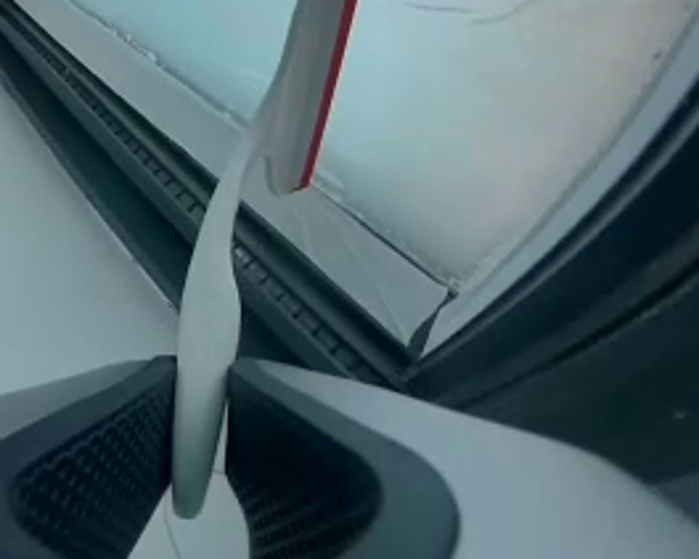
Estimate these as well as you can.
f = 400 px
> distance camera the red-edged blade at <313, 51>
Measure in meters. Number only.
0.104
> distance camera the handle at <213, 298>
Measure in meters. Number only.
0.104
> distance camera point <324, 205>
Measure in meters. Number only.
0.269
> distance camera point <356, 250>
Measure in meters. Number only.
0.262
